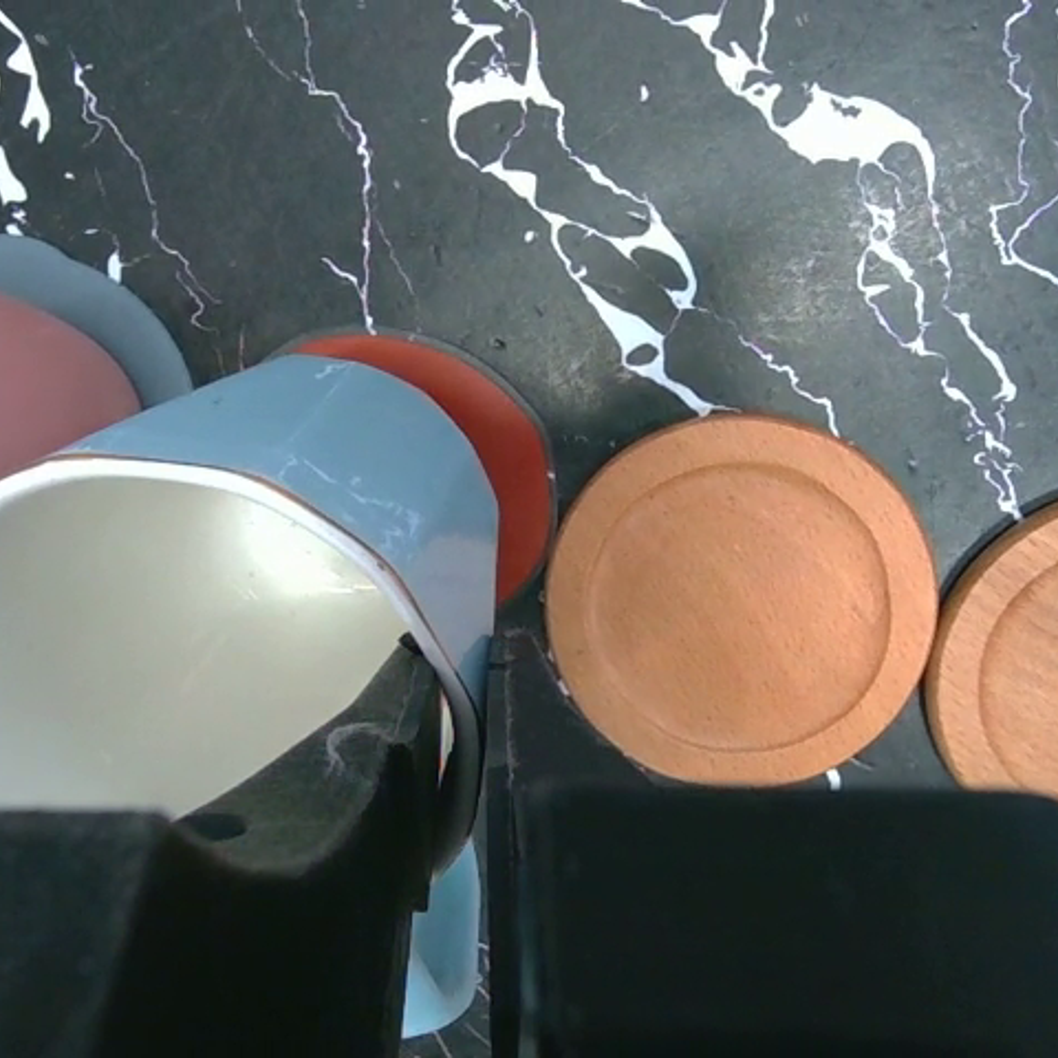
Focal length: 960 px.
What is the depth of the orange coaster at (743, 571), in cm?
21.8
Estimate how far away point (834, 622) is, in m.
0.220
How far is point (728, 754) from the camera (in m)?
0.231
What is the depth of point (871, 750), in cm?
23.1
